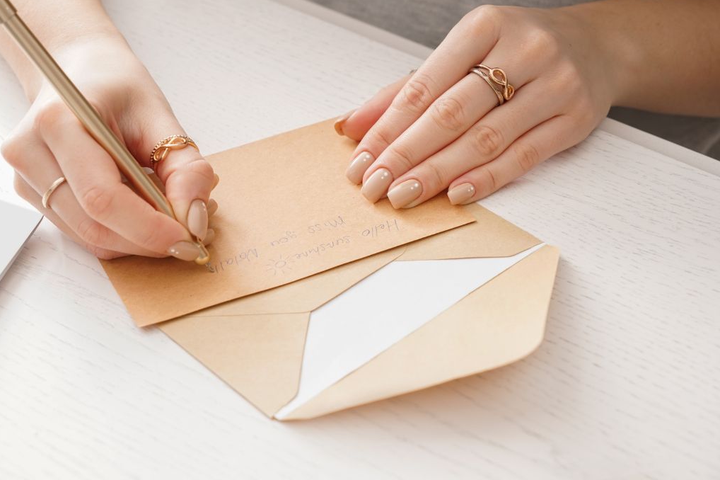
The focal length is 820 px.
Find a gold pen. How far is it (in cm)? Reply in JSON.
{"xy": [56, 76], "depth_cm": 29.3}
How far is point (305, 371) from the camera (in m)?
0.298
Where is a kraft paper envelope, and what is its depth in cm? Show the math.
Pixel: (404, 357)
Opposite edges: (201, 361), (554, 276)
Apparent size = √((554 - 201)² + (361 - 276)²) = 363 px
Physical size ≈ 13.7 cm
Depth = focal length · physical size / apparent size = 820 · 13.7 / 363 = 30.9 cm
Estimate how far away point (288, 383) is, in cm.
29.5
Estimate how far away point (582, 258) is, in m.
0.342
